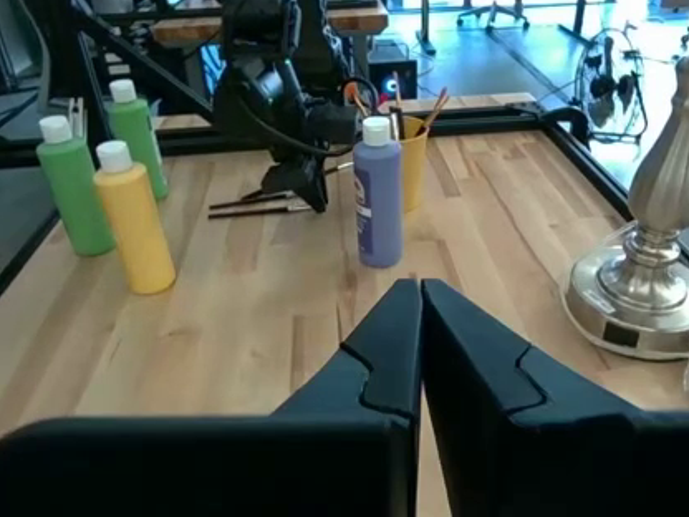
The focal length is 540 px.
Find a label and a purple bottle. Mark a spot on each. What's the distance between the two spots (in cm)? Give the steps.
Label: pixel (365, 216), depth ≈ 56.8 cm
Purple bottle: pixel (378, 168), depth ≈ 52.9 cm
Difference across the image ≈ 4.9 cm
Depth difference = 56.8 - 52.9 = 3.9 cm
Distance = sqrt(difference across the image^2 + depth difference^2) = sqrt(4.9^2 + 3.9^2) = 6.3 cm
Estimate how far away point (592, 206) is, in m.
0.690
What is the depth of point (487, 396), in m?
0.065
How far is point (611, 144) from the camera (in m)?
2.656
